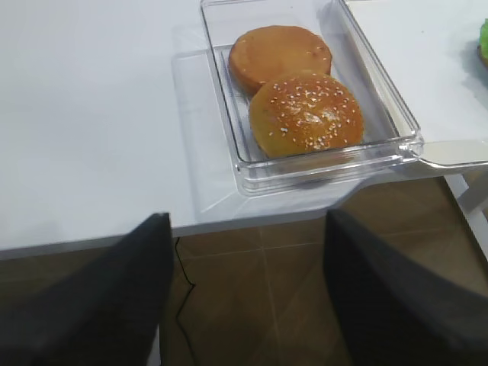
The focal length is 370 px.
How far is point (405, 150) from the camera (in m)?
0.27
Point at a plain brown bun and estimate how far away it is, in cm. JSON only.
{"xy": [268, 52], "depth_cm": 35.5}
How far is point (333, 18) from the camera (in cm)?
41.5
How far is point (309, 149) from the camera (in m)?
0.28
